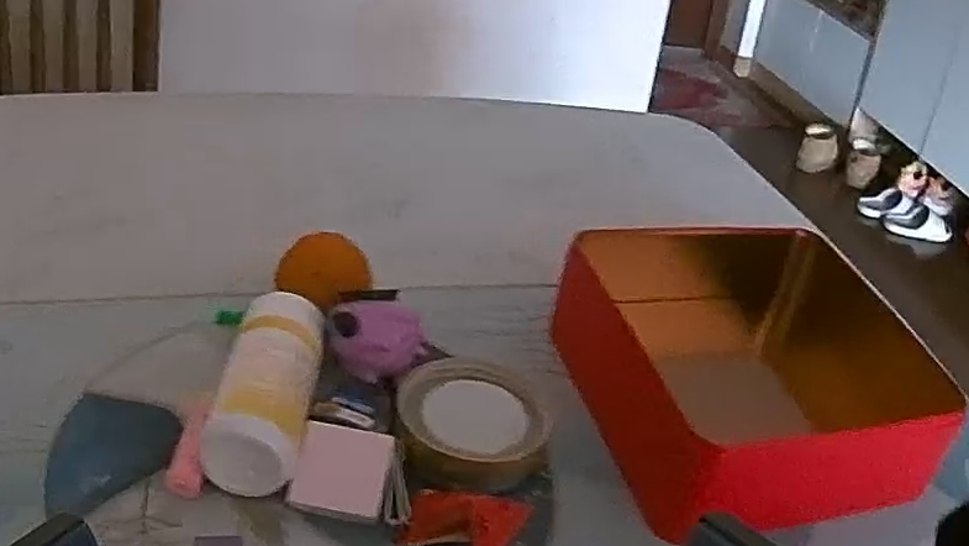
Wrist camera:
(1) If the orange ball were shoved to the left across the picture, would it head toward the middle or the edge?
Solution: The edge.
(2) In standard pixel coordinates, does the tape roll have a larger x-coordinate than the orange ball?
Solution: Yes.
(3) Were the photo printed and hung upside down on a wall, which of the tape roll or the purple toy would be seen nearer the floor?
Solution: The purple toy.
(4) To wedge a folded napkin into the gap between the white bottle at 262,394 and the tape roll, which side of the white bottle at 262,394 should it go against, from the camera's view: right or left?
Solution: Right.
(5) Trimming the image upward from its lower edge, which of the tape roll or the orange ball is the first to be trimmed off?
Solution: The tape roll.
